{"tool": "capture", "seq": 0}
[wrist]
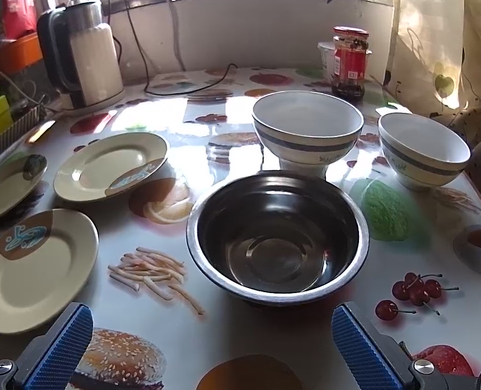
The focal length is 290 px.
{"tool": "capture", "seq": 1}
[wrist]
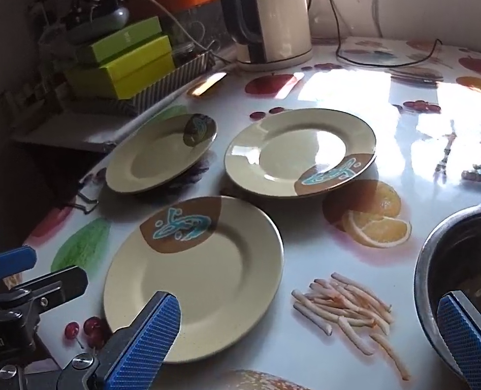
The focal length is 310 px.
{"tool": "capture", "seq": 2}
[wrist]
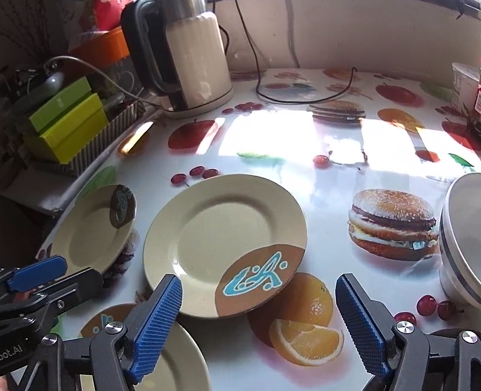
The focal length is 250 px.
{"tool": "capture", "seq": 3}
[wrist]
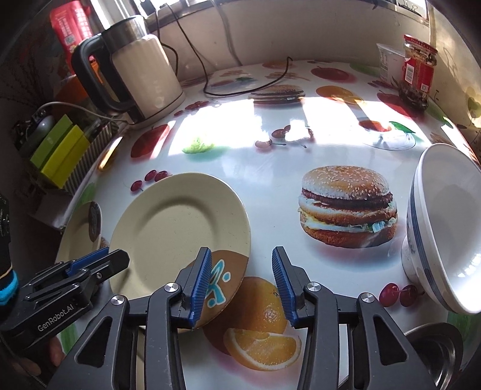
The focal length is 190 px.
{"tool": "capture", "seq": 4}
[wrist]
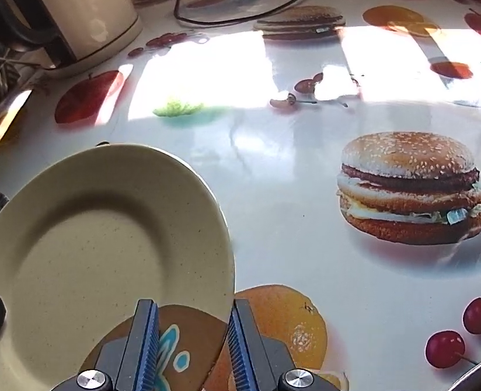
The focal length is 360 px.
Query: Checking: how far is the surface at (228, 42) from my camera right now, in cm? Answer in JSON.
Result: {"value_cm": 33.3}
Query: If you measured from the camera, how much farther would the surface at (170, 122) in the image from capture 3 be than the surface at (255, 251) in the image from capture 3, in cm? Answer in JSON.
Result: {"value_cm": 15.4}
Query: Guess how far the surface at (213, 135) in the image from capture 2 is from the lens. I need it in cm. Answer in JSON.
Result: {"value_cm": 36.0}
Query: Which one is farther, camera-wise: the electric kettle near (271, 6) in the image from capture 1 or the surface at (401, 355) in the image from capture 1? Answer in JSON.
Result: {"value": "electric kettle near (271, 6) in the image from capture 1"}
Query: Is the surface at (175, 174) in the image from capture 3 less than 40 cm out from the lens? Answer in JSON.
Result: {"value": true}
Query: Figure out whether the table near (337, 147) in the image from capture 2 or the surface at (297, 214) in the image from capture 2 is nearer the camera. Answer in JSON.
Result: {"value": "surface at (297, 214) in the image from capture 2"}
